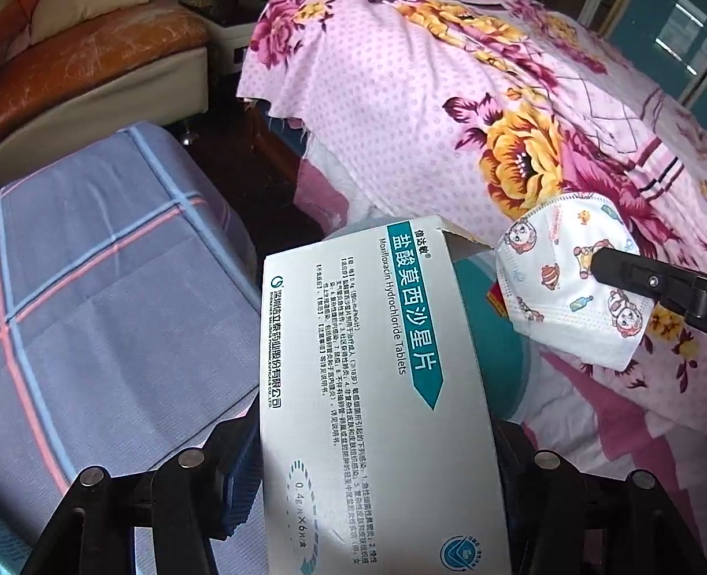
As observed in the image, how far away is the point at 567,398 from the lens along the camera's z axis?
0.343 metres

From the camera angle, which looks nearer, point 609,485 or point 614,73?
point 609,485

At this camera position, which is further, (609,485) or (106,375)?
(106,375)

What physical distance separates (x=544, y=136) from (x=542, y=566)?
0.336 meters

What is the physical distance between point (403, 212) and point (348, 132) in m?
0.127

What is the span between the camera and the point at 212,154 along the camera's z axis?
98.4 centimetres

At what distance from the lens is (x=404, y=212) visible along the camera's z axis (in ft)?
1.287

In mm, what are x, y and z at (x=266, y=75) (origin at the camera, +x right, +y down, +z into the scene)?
(-143, -342, 489)

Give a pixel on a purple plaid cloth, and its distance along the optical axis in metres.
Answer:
(77, 303), 0.184 metres

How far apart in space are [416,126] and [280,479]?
0.340 m

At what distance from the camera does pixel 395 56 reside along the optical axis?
0.327m

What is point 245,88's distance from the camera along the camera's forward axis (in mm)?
512

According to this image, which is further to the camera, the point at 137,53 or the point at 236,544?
the point at 137,53

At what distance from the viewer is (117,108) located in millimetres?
645

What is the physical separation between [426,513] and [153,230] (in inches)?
9.49

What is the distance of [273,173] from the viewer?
2.443ft

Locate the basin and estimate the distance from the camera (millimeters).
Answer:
[476,286], 364 millimeters

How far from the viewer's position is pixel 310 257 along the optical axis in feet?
0.384

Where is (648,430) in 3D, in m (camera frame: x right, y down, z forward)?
(0.288, 0.137, 0.236)
